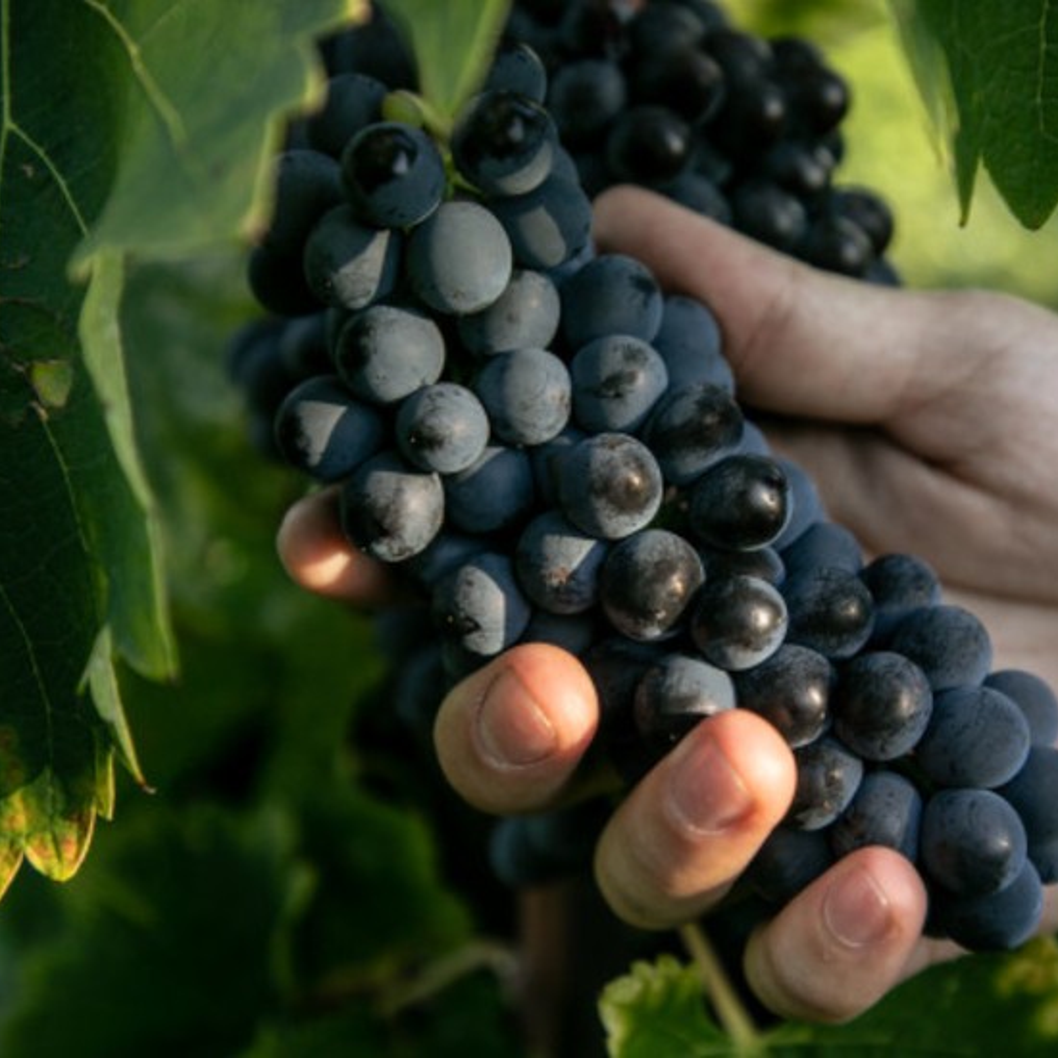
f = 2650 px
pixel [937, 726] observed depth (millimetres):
335
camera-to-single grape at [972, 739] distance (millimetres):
332
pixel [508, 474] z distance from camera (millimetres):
335
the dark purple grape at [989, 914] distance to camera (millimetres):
335
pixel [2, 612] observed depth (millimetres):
339
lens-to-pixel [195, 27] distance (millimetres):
299
